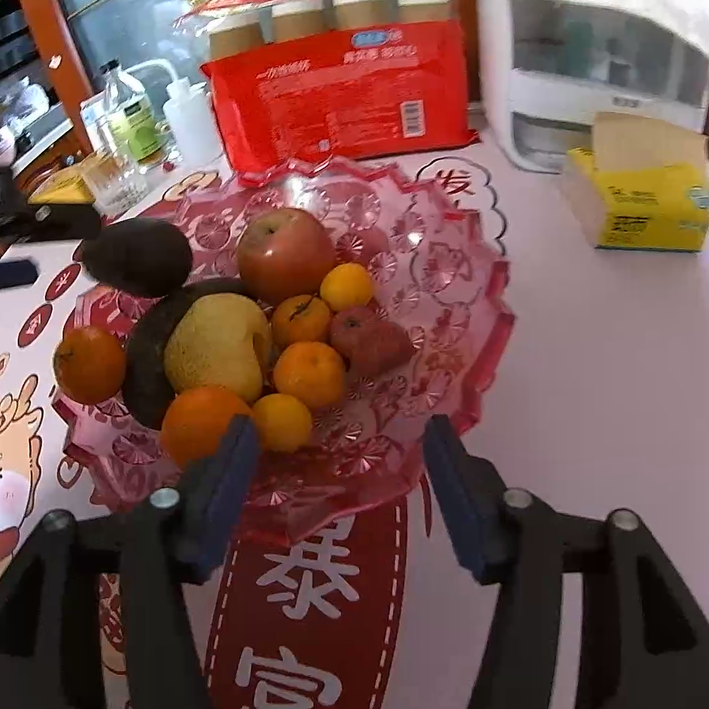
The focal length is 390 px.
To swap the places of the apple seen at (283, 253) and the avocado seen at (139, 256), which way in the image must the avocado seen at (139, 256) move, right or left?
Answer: right
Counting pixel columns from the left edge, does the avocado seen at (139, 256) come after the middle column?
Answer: no
